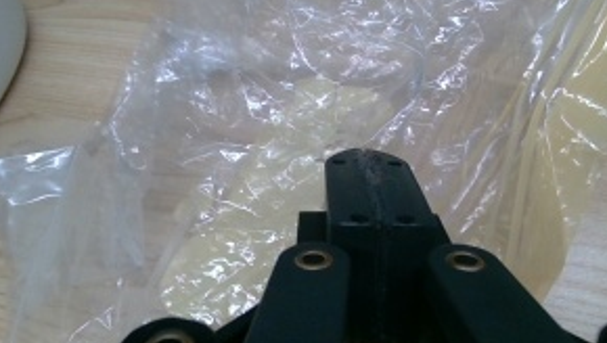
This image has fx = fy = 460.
> Compute the depth of the point at (x=568, y=262) in camera coordinates.
14.0 cm or so.
> Camera distance of the point at (x=526, y=208)?
Its depth is about 14.5 cm.
> Distance from the point at (x=568, y=262) to the point at (x=566, y=105)?
I'd say 5.9 cm.
> I want to know how far the point at (x=566, y=105) is from the camera.
16.3 cm from the camera.
> Measure how far the point at (x=283, y=67) and the point at (x=252, y=88) are from each other.
Around 1.6 cm.
